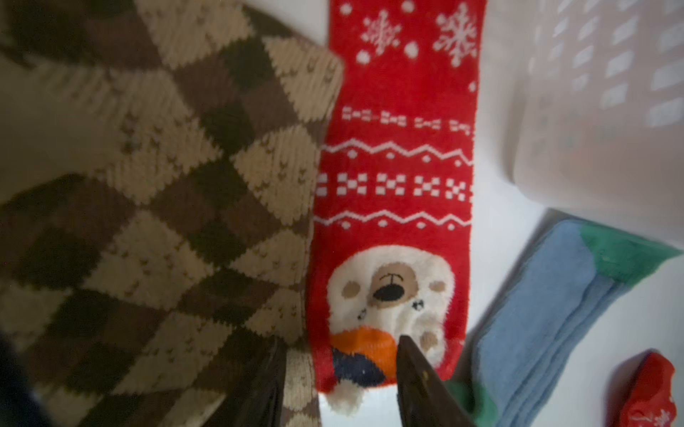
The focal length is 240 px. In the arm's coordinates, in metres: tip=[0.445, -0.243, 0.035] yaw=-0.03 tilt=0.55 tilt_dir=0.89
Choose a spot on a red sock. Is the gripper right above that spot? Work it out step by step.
Red sock: pixel (390, 263)
Spot straight below the gripper: (338, 343)
Error right in the picture ≈ 0.022 m
Error up in the picture ≈ 0.030 m
Picture right, in the arm's axes = (cos(yaw), sin(yaw)) = (cos(-0.03), sin(-0.03)) = (1.000, -0.030)
Picture up, in the arm's axes = (-sin(yaw), cos(yaw)) = (0.030, 1.000)
Move = error right * picture right + error up * picture up = 0.022 * (1.000, -0.030) + 0.030 * (0.030, 1.000) = (0.023, 0.029) m
Goal = tip + move = (0.445, -0.243) + (0.023, 0.029) = (0.468, -0.214) m
Distance to move = sqrt(0.023^2 + 0.029^2) = 0.037 m
Lined up (within 0.02 m)? 0.037 >= 0.02, so no
